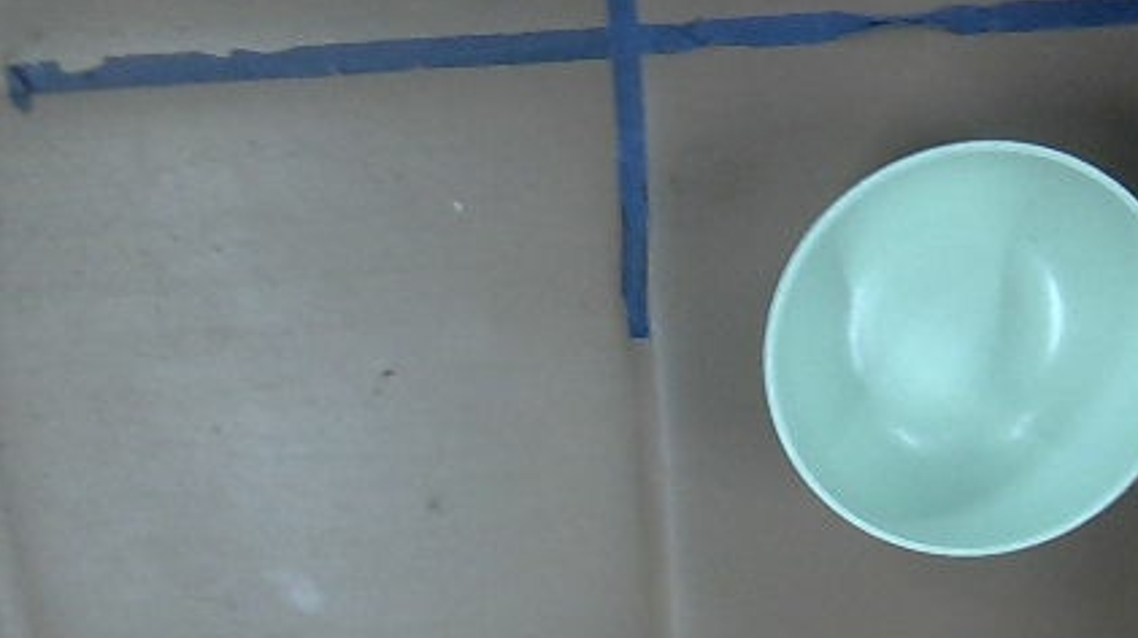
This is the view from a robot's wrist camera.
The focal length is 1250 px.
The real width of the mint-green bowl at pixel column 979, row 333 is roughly 13.6 centimeters.
